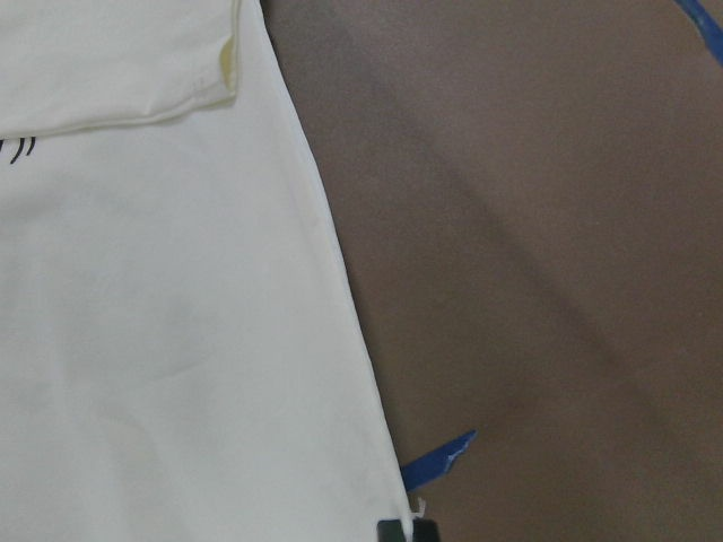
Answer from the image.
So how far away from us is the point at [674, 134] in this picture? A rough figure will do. 22 cm
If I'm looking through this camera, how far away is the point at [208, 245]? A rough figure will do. 25 cm
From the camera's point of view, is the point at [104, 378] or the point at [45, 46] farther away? The point at [45, 46]
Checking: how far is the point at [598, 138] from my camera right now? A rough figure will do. 23 cm
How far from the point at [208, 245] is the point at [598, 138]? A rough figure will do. 19 cm
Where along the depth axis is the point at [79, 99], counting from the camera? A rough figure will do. 28 cm
